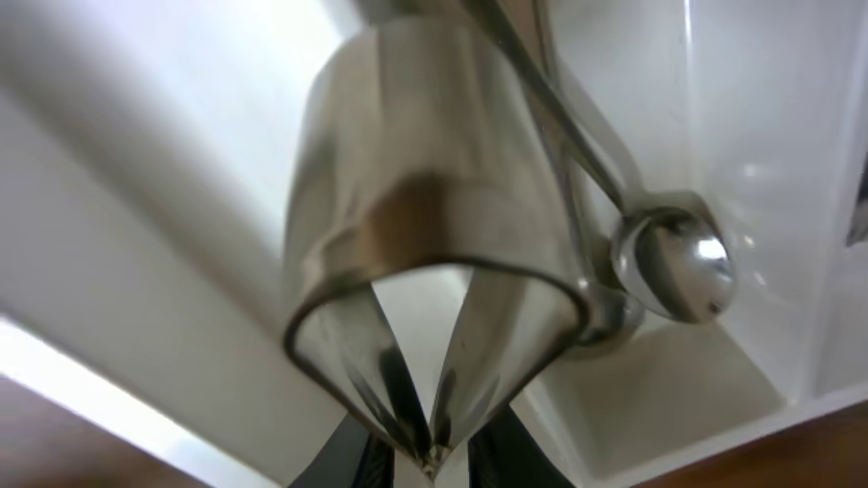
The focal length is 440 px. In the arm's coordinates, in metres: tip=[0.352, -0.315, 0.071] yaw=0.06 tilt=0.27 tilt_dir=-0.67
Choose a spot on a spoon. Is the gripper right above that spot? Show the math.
Spoon: pixel (670, 259)
Where the gripper would land: (391, 220)
Error right in the picture ~ 0.103 m
Error up in the picture ~ -0.018 m
Picture right, in the arm's axes = (cos(yaw), sin(yaw)) = (cos(0.06), sin(0.06)) = (0.998, 0.060)
Picture up, in the arm's axes = (-sin(yaw), cos(yaw)) = (-0.060, 0.998)
Move = error right * picture right + error up * picture up = 0.103 * (0.998, 0.060) + (-0.018) * (-0.060, 0.998) = (0.104, -0.012) m
Goal = tip + move = (0.352, -0.315) + (0.104, -0.012) = (0.456, -0.327) m
Length of the move = sqrt(0.104**2 + (-0.012)**2) = 0.105 m
Lined up (within 0.02 m)? 0.105 >= 0.02, so no
